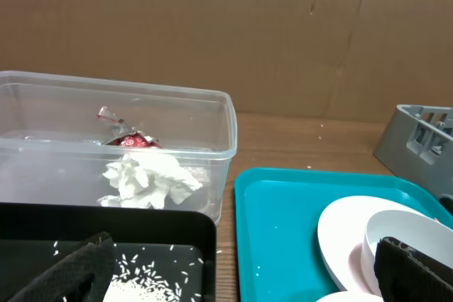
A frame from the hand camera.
Compute the depth of the teal plastic serving tray at x=283, y=196 in camera coordinates. Give it in millimetres.
Roughly 382 millimetres.
Which way must you shift to be aligned with the teal plastic serving tray at x=283, y=196: left or right?
Right.
how far away is the small bowl at x=405, y=226 from the camera in this shot
Give it in millimetres.
Roughly 310 millimetres.
How far apart sideways are the gripper tips and the small bowl at x=405, y=226, and in what direction (millimetres)?
Right 182 millimetres.
